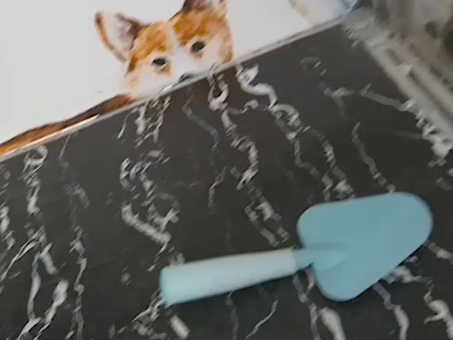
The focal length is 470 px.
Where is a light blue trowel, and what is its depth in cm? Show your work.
Pixel: (357, 235)
Endpoints: (160, 278), (427, 237)
Span in pixels = sqrt((427 - 160)^2 + (278 - 237)^2) = 270 px
Actual span ≈ 19.2 cm
Distance from the camera = focal length * actual span / span in pixels = 470 * 19.2 / 270 = 33.4 cm
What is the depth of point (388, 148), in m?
0.402
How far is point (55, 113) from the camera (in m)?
0.564
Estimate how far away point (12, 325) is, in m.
0.409
